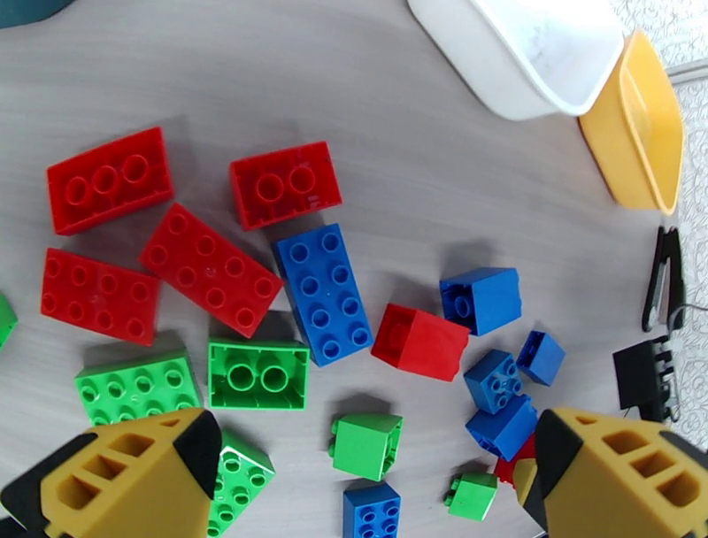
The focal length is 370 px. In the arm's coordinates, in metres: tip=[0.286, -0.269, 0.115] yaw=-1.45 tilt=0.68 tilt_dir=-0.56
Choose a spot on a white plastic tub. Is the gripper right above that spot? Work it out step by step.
White plastic tub: pixel (536, 40)
Spot straight below the gripper: (286, 367)
Offset right in the picture ≈ 0.226 m
Offset up in the picture ≈ 0.268 m
Picture right, in the arm's axes = (cos(yaw), sin(yaw)) = (cos(-1.45), sin(-1.45)) = (0.121, -0.993)
Picture up, in the arm's axes = (-sin(yaw), cos(yaw)) = (0.993, 0.121)
Move = offset right * picture right + offset up * picture up = 0.226 * (0.121, -0.993) + 0.268 * (0.993, 0.121) = (0.293, -0.192) m
Goal = tip + move = (0.286, -0.269) + (0.293, -0.192) = (0.579, -0.461) m
Length of the move = sqrt(0.293^2 + (-0.192)^2) = 0.350 m
Lined up (within 0.02 m)? 0.350 >= 0.02, so no
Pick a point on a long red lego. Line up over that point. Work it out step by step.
Long red lego: pixel (185, 253)
Spot straight below the gripper: (286, 367)
Offset right in the picture ≈ -0.047 m
Offset up in the picture ≈ 0.053 m
Picture right, in the arm's axes = (cos(yaw), sin(yaw)) = (cos(-1.45), sin(-1.45)) = (0.121, -0.993)
Picture up, in the arm's axes = (-sin(yaw), cos(yaw)) = (0.993, 0.121)
Move = offset right * picture right + offset up * picture up = -0.047 * (0.121, -0.993) + 0.053 * (0.993, 0.121) = (0.047, 0.053) m
Goal = tip + move = (0.286, -0.269) + (0.047, 0.053) = (0.333, -0.216) m
Length of the move = sqrt(0.047^2 + 0.053^2) = 0.071 m
Lined up already (within 0.02 m)? 0.071 >= 0.02, so no
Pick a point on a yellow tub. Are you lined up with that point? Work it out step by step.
Yellow tub: pixel (633, 127)
Spot straight below the gripper: (286, 367)
Offset right in the picture ≈ 0.267 m
Offset up in the picture ≈ 0.169 m
Picture right, in the arm's axes = (cos(yaw), sin(yaw)) = (cos(-1.45), sin(-1.45)) = (0.121, -0.993)
Picture up, in the arm's axes = (-sin(yaw), cos(yaw)) = (0.993, 0.121)
Move = offset right * picture right + offset up * picture up = 0.267 * (0.121, -0.993) + 0.169 * (0.993, 0.121) = (0.200, -0.245) m
Goal = tip + move = (0.286, -0.269) + (0.200, -0.245) = (0.486, -0.514) m
Length of the move = sqrt(0.200^2 + (-0.245)^2) = 0.316 m
Lined up (within 0.02 m)? 0.316 >= 0.02, so no
